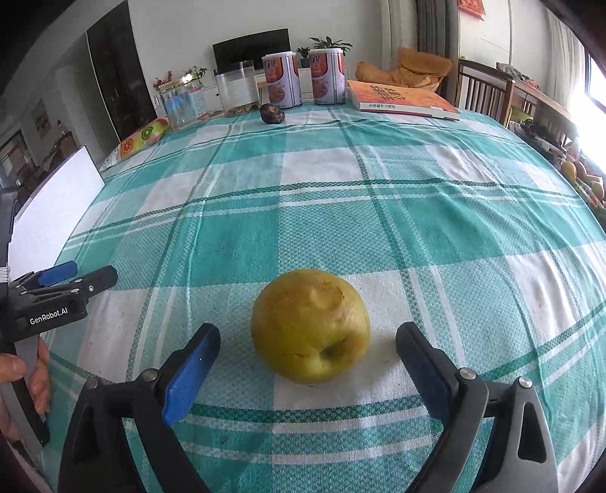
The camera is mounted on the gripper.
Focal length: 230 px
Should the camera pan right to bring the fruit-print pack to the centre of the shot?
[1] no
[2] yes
[1]
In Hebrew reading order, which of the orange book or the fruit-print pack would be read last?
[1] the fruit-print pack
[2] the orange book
[1]
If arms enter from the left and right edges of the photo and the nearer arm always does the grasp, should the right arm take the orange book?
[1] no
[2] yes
[2]
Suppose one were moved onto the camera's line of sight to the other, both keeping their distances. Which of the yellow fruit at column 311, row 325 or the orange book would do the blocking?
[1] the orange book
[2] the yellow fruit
[2]
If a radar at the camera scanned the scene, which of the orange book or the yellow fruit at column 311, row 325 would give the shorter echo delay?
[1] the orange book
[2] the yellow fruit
[2]
